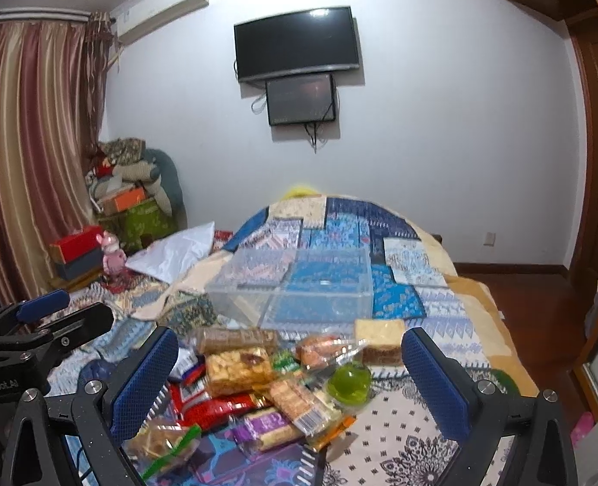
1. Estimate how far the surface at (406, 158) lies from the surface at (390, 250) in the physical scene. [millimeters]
Around 1006 mm.
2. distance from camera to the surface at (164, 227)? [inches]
It's 67.7 in away.
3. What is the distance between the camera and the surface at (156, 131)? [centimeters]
170.8 cm.
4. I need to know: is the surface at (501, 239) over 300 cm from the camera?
no
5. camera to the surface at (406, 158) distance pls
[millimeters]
About 1437 mm from the camera.
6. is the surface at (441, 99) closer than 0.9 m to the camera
no
